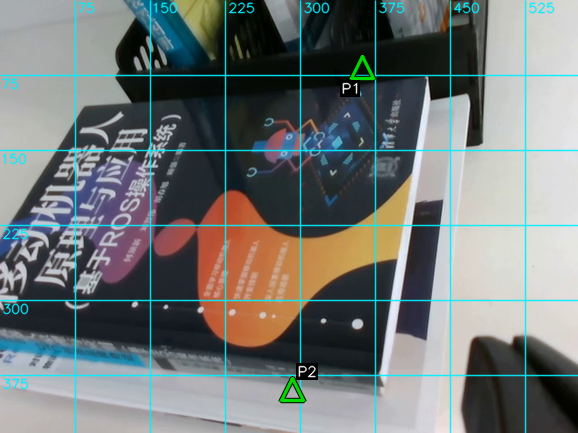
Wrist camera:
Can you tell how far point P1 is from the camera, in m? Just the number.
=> 0.350
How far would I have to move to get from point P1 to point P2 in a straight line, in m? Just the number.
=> 0.202
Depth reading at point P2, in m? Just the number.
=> 0.257
